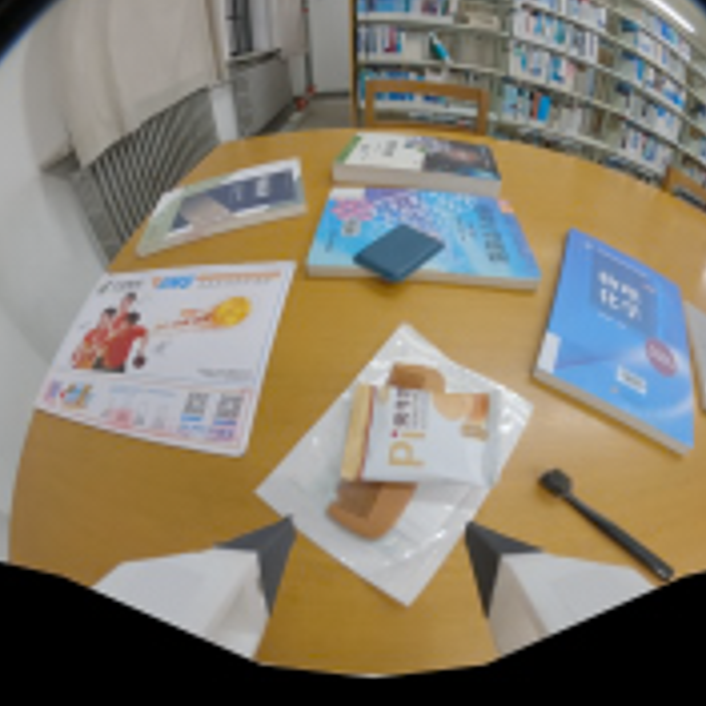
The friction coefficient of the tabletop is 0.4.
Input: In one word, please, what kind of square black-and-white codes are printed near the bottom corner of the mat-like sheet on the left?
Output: QR
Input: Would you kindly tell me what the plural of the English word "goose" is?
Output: Geese
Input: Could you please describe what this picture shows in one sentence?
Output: A two-jawed gripper reaches over a wooden table holding books, a printed sheet, a snack packet on a clear bag, a comb and a black brush, with library shelves behind.
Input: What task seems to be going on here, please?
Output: Picking up items from a table
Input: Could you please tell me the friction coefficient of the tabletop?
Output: 0.4
Input: What's the distance from my viewpoint to the blue book located at 619,334? Use a full sentence.
Output: The picture puts the blue book located at 619,334 at a depth of 11.2 inches.
